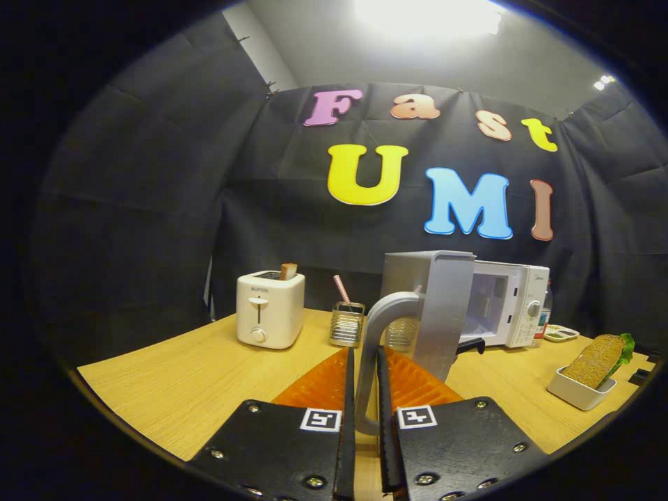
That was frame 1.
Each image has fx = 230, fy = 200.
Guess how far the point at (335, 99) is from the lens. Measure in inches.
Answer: 36.6 in.
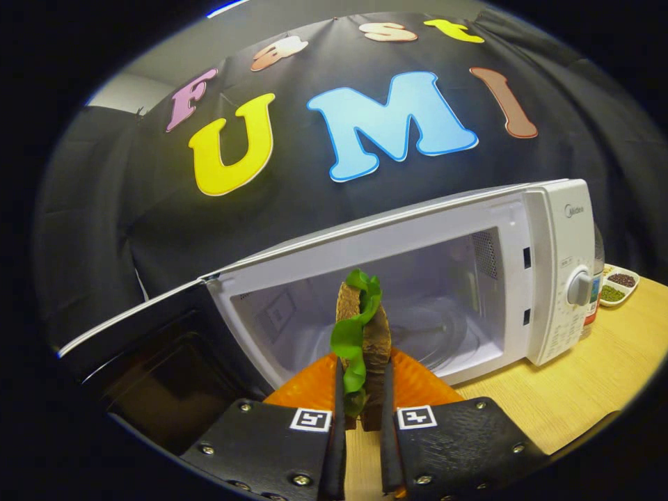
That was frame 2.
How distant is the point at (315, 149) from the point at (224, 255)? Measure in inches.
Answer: 15.3 in.
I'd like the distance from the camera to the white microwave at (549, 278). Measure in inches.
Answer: 5.2 in.
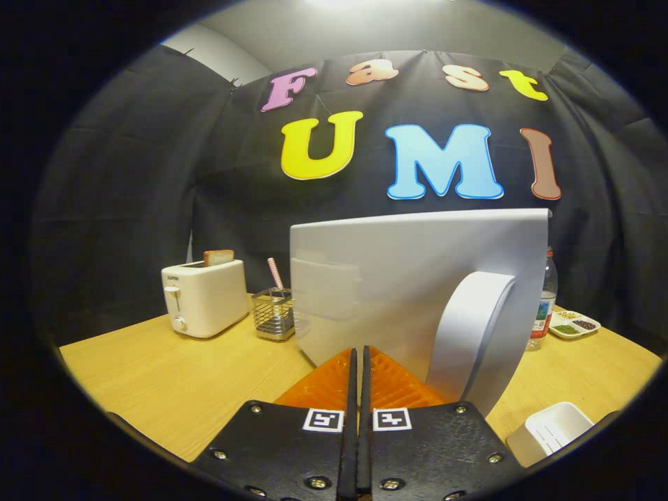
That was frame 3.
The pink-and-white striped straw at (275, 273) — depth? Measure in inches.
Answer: 21.0 in.
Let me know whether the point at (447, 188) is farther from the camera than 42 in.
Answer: No.
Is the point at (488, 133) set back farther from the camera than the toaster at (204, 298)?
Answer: Yes.
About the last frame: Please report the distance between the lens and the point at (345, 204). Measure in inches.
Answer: 27.3 in.
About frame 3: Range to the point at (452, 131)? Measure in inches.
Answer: 22.1 in.
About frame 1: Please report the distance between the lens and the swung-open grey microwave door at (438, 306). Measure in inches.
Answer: 4.4 in.
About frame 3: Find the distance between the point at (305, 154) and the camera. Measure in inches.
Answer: 28.7 in.
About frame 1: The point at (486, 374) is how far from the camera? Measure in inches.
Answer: 11.7 in.
